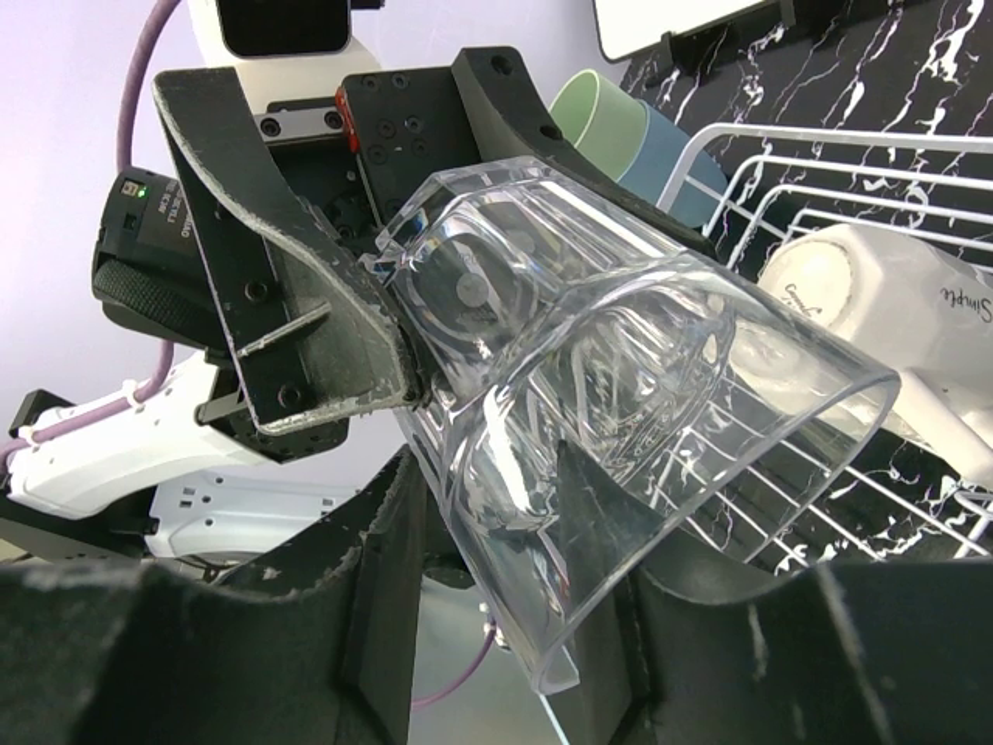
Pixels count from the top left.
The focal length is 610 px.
> To put the cream handled mug at pixel 880,287 where the pale green cup at pixel 605,123 is, should it go right or left in the photo?
left
> For the cream handled mug at pixel 880,287 to reach the pale green cup at pixel 605,123, which depth direction relative to the camera is needed: farther or closer?
farther
> Which direction, right or left, would a robot push the blue cup at pixel 663,143 to get it to the cream handled mug at pixel 880,287?
right
> Quick one: is the blue cup at pixel 663,143 closer to the lens than the cream handled mug at pixel 880,287, or farther?
farther
> The cream handled mug at pixel 880,287 remains still. In the picture, must the blue cup at pixel 663,143 travel down or up to get to it?
down
> quick one: in the image, would the pale green cup at pixel 605,123 go down or up to get to the cream handled mug at pixel 880,287?
down
